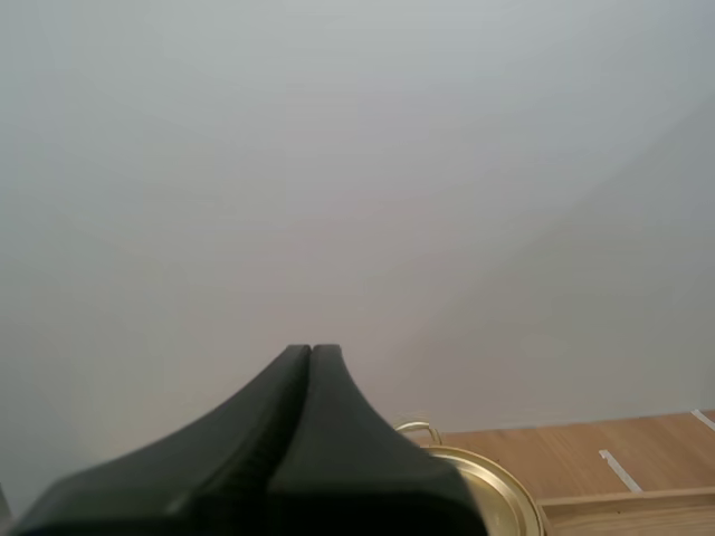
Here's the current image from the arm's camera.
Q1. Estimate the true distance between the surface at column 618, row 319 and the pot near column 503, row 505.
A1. about 30 cm

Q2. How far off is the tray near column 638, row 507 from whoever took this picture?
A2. about 43 cm

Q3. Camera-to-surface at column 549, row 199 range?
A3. about 51 cm

